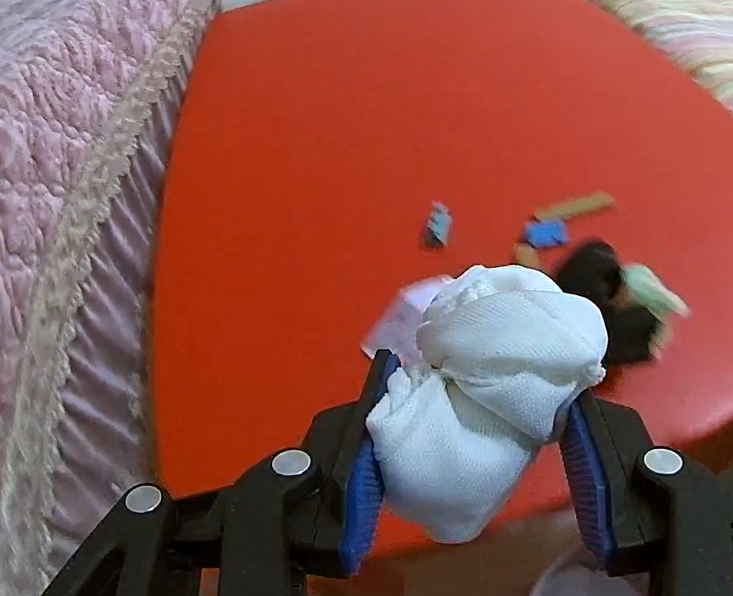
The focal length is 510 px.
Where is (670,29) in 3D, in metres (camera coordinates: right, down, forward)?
(0.467, -0.426, 0.611)

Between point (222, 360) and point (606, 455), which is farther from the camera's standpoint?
point (222, 360)

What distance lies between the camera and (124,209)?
0.41 meters

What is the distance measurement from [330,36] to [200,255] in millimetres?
346

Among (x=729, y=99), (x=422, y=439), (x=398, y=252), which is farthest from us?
(x=729, y=99)

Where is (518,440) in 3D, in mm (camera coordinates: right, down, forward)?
(30, 29, 96)

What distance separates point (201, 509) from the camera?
3.21 inches

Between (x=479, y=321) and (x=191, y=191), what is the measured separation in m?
0.36

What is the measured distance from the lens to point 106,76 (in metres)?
0.37

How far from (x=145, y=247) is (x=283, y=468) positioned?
1.347 ft

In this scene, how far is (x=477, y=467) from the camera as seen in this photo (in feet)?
0.30

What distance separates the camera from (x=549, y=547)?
23.84 inches

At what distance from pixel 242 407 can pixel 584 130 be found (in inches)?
13.51

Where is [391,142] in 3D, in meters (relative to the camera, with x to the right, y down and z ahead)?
(0.018, -0.128, 0.405)

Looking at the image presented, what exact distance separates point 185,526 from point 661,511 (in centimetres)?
7.7

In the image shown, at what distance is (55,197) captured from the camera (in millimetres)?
304

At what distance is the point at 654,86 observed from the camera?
41.4cm

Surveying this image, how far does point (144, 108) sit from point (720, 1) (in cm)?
101.0

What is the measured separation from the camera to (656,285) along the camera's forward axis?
242 millimetres

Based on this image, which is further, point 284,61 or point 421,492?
point 284,61

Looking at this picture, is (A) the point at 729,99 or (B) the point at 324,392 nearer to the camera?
(B) the point at 324,392

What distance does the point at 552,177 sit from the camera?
35.4 centimetres

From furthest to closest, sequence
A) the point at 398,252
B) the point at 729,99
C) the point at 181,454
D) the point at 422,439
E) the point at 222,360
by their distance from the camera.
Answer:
the point at 729,99 > the point at 398,252 > the point at 222,360 > the point at 181,454 > the point at 422,439
